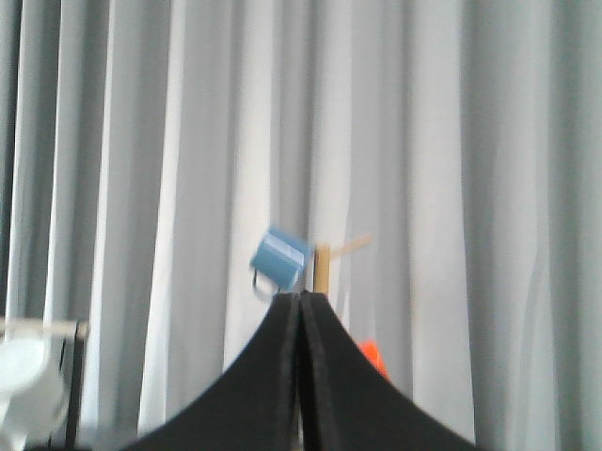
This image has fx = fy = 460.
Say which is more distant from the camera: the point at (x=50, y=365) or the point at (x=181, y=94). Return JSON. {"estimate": "point at (x=181, y=94)"}
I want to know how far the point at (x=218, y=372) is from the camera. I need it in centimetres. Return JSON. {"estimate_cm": 79.4}
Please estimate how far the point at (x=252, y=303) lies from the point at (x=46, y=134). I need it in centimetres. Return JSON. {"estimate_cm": 49.7}
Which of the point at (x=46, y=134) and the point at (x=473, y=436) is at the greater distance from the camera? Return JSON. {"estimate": "point at (x=46, y=134)"}
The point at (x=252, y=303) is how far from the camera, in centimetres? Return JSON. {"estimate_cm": 78.1}
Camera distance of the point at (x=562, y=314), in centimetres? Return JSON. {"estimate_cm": 74.6}
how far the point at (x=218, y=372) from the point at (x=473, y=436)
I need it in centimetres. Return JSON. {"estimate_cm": 42.0}
